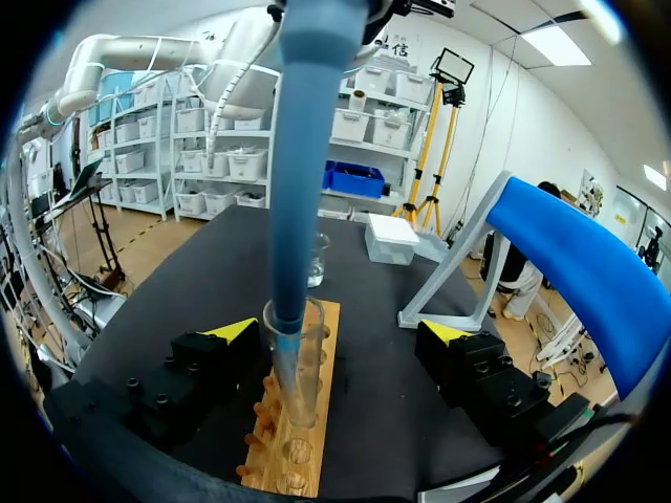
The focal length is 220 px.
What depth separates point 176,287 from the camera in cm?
31.1

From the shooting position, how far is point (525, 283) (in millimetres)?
1175

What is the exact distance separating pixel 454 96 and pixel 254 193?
2102mm

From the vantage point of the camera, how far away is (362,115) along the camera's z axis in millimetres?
1392

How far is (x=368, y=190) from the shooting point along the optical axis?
1.71 meters

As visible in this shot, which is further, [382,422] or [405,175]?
[405,175]

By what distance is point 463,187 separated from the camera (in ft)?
7.09

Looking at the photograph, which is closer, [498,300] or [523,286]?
[523,286]

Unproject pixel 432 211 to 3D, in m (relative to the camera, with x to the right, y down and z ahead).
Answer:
(1.018, -0.375, 2.277)

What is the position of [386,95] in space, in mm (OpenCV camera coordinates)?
(349, -1129, 1374)

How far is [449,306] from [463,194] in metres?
2.28

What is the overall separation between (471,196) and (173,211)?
3624 mm

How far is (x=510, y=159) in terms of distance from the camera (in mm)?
1943

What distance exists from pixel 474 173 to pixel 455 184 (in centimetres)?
27.0

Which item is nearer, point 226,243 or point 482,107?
point 226,243

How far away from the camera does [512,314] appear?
140.9cm

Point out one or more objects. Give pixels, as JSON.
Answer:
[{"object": "tube", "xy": [296, 366]}]

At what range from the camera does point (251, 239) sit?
496mm
